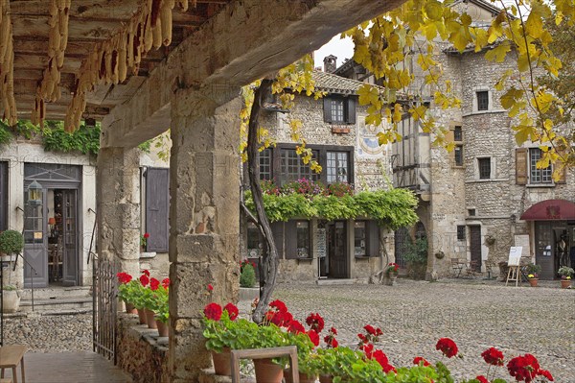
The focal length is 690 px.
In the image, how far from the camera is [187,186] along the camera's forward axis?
437 centimetres

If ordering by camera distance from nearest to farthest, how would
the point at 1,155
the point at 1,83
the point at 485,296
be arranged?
the point at 1,83, the point at 1,155, the point at 485,296

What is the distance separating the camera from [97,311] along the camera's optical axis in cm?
809

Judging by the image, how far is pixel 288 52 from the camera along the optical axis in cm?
334

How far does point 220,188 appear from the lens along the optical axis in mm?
4410

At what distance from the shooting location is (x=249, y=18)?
335 centimetres

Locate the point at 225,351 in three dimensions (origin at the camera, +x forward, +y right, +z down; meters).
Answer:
(4.05, -0.36, 0.93)

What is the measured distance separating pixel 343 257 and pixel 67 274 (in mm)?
10608

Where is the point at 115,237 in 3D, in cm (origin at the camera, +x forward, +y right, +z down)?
(768, -190, 51)

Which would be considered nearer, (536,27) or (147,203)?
(536,27)

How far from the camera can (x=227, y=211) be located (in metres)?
4.43

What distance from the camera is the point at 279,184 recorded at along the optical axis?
20969 millimetres

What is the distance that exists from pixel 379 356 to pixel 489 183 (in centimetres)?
2310

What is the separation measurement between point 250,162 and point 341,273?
1722 cm

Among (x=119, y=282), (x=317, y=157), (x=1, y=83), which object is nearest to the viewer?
(x=1, y=83)

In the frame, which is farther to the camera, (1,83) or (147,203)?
(147,203)

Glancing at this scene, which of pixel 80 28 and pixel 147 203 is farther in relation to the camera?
pixel 147 203

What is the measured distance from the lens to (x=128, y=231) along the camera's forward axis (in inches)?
304

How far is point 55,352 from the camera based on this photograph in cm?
830

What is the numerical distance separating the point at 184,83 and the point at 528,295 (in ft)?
53.0

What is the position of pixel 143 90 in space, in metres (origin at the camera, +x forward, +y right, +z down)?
(5.53, -1.15, -0.80)

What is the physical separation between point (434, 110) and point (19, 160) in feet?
54.9

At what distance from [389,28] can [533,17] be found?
115cm
